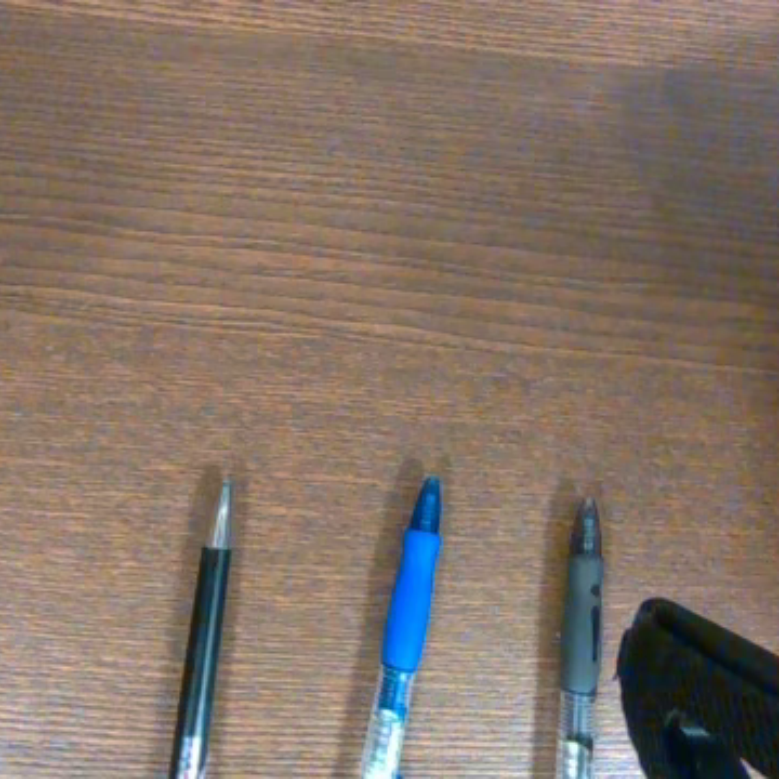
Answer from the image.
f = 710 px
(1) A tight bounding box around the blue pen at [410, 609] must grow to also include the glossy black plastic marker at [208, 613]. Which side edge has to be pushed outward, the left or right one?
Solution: left
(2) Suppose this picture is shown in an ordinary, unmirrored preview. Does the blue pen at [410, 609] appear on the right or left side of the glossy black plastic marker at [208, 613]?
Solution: right
